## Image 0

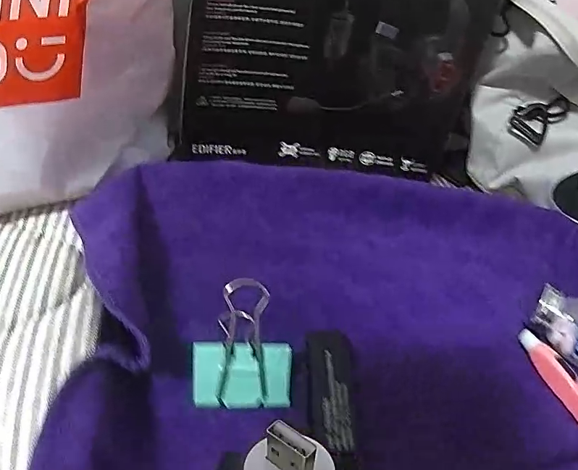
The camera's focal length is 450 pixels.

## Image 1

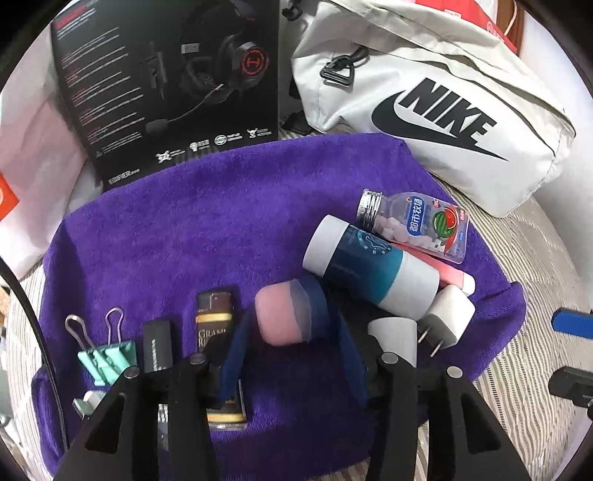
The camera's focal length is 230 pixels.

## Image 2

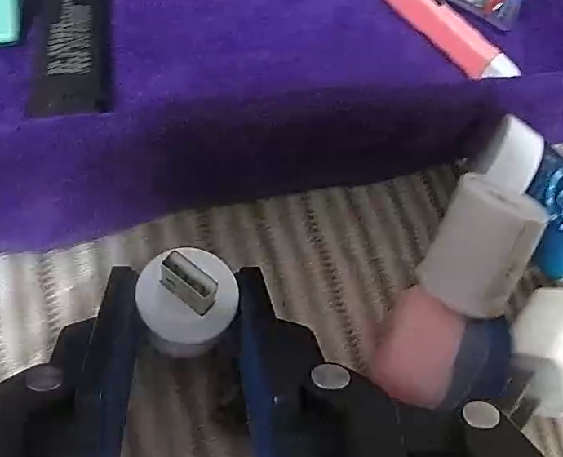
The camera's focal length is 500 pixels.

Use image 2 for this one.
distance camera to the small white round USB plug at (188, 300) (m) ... 0.108
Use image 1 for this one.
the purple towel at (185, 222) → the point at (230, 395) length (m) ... 0.131
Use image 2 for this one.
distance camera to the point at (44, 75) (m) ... 0.129
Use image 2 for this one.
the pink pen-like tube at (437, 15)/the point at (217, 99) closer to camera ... point at (217, 99)
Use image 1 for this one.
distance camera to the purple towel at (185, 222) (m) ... 0.161
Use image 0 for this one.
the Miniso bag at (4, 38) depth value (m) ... 0.173
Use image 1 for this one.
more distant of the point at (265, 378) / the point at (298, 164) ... point at (298, 164)
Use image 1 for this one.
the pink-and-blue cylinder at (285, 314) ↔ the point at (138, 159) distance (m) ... 0.213
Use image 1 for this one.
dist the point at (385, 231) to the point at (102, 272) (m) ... 0.213
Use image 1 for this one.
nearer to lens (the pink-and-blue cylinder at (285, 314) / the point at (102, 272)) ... pink-and-blue cylinder at (285, 314)
